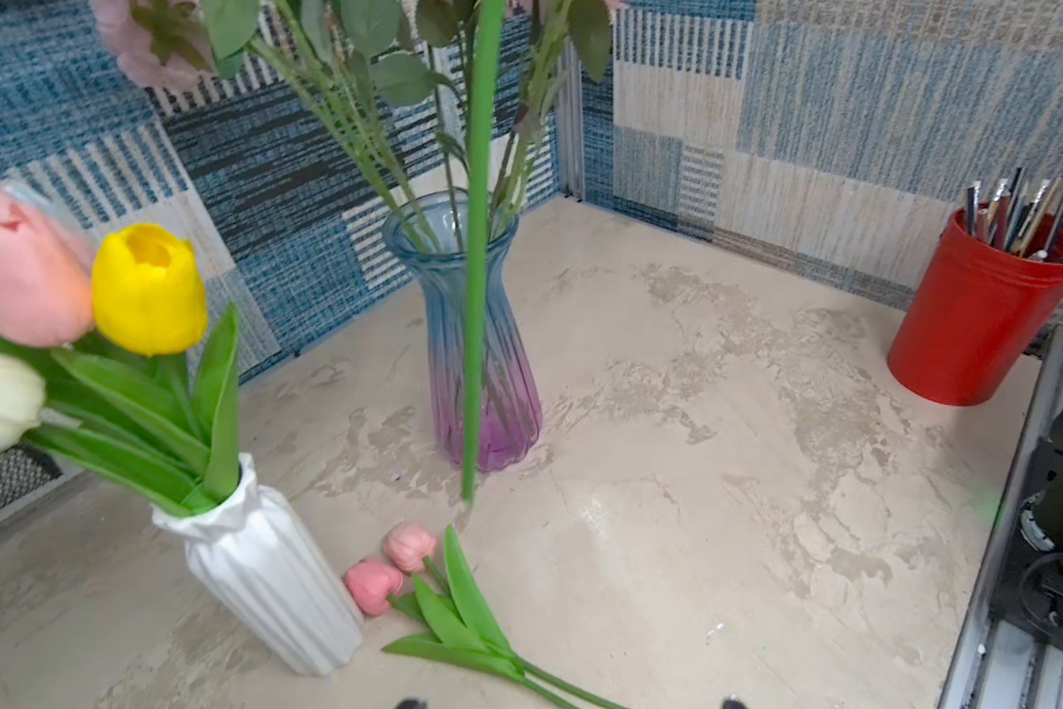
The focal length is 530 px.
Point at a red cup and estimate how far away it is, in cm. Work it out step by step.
Location: (989, 294)
Opposite edges: (944, 403), (1011, 255)
Apparent size = sqrt((1011 - 944)**2 + (403 - 255)**2) = 162 px
Physical size ~ 14.7 cm
Distance from the camera = focal length * physical size / apparent size = 530 * 14.7 / 162 = 48.1 cm
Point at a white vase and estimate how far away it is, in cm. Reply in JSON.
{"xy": [255, 558], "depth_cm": 29.9}
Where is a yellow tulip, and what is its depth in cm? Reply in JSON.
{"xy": [150, 288], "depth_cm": 17.9}
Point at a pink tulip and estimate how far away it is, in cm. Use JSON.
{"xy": [24, 258], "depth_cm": 17.1}
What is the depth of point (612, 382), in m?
0.600
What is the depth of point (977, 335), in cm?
50.1
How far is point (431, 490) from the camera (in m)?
0.508
